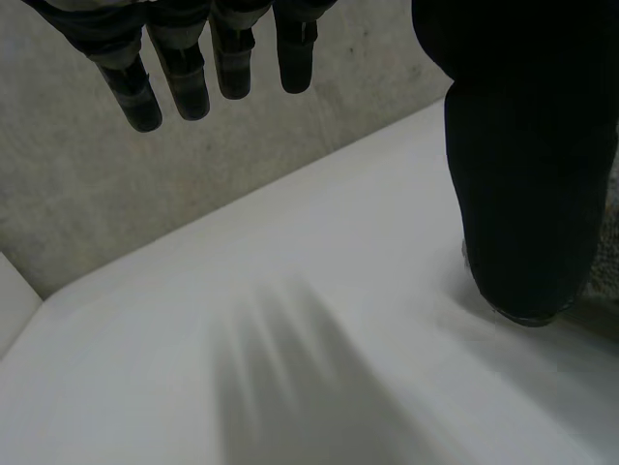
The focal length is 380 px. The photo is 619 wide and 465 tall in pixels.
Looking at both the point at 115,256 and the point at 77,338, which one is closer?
the point at 77,338

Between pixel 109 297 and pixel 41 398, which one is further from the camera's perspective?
pixel 109 297

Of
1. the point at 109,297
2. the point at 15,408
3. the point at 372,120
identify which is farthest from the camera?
the point at 372,120

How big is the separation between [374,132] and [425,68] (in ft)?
0.52

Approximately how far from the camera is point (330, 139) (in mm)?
717

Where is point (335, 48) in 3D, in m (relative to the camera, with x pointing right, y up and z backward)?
(0.044, 0.332, -0.671)

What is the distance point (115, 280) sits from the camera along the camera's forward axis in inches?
22.41

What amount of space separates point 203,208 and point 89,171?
0.19 m

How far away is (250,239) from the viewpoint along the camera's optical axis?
534 millimetres

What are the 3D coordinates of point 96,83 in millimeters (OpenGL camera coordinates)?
(-324, 230, -569)

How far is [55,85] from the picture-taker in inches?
21.78

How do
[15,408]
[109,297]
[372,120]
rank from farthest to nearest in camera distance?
[372,120], [109,297], [15,408]

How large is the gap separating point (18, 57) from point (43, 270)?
1.066ft

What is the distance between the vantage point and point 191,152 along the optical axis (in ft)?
2.11

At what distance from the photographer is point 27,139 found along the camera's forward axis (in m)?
0.56

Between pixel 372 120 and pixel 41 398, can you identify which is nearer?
pixel 41 398

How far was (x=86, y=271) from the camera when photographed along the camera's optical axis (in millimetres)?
647

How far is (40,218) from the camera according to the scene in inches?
23.66

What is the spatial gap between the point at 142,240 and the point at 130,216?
47 mm

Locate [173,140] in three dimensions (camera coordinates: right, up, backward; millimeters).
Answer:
(-227, 157, -629)

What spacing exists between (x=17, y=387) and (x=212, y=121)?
0.45 meters

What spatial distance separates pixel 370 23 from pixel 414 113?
18.5 centimetres

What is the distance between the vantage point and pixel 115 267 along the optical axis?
617 mm
